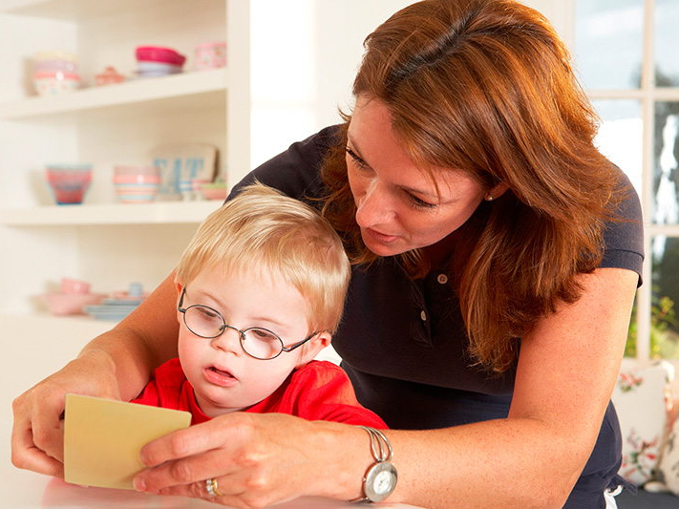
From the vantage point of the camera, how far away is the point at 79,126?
3.58 meters

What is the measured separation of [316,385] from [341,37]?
1.80m

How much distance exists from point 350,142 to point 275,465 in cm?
52

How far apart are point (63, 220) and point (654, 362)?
2505mm

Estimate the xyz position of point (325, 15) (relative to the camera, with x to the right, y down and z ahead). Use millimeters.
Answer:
(-50, -832, 2565)

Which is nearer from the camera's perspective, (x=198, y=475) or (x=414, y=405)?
(x=198, y=475)

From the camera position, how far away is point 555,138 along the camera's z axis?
1023 mm

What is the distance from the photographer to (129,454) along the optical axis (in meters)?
0.75

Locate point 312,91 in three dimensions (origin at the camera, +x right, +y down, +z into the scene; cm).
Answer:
(-9, -57, 255)

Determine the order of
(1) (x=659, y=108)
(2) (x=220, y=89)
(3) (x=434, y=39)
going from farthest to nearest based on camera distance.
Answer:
(1) (x=659, y=108), (2) (x=220, y=89), (3) (x=434, y=39)

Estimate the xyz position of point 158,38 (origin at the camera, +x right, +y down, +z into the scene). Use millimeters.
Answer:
(-804, -956, 3271)

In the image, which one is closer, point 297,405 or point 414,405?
point 297,405

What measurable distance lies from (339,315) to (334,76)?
1585 millimetres

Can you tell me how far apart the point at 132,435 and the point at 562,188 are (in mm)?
666

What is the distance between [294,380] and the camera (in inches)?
43.9

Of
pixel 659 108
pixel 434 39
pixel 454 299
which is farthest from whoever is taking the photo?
pixel 659 108

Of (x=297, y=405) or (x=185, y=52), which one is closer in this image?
(x=297, y=405)

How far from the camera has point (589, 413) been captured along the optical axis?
1011 mm

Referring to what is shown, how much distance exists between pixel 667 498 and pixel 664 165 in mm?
1343

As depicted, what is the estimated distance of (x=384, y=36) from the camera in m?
1.09

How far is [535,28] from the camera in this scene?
1057 mm

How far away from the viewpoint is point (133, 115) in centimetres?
331

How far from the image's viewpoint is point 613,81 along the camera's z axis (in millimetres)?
3093
